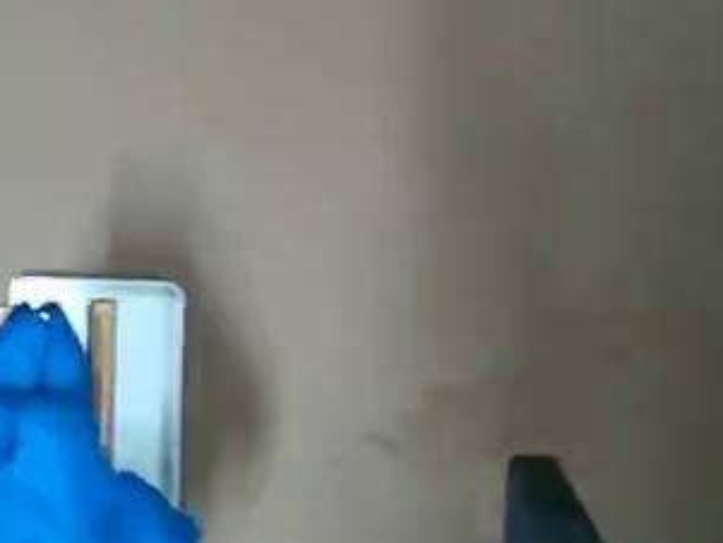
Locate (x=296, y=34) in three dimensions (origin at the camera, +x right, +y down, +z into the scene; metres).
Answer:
(-0.039, -0.143, 0.550)

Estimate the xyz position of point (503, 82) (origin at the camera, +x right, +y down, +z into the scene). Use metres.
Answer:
(0.084, -0.114, 0.558)

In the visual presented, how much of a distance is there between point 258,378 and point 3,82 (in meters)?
0.237

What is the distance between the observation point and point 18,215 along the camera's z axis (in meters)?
0.553

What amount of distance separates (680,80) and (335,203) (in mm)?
219

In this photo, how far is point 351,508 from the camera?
22.79 inches

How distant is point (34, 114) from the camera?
54.8 centimetres

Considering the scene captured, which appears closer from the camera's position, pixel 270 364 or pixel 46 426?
pixel 46 426

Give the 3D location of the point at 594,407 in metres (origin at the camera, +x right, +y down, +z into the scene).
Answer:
(0.137, 0.079, 0.579)

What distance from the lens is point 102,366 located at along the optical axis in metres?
0.455

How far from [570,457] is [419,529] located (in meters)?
0.100

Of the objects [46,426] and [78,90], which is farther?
[78,90]

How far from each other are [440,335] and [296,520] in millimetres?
141

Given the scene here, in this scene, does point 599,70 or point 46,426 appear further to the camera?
point 599,70

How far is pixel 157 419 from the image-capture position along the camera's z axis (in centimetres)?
56.3

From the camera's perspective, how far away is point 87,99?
54.8 cm

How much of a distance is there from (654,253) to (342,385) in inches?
7.96

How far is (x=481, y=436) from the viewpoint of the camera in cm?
57.8

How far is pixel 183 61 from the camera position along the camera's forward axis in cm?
54.8

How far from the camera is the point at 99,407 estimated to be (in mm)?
454

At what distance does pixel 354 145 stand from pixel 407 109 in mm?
38
